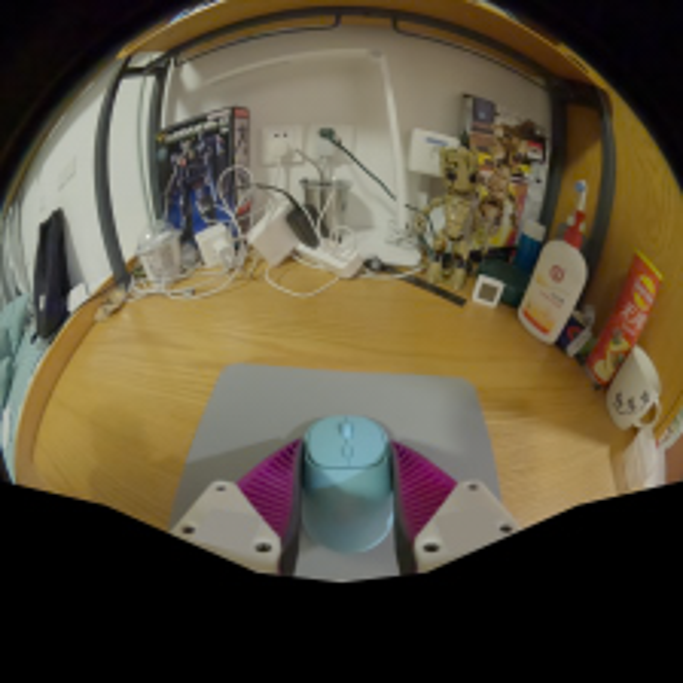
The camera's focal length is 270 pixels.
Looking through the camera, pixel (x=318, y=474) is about 0.125 meters away.
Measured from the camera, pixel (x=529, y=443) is 0.200 meters away.
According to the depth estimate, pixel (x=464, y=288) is 0.403 meters from the camera.
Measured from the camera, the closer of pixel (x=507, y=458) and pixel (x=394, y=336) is pixel (x=507, y=458).
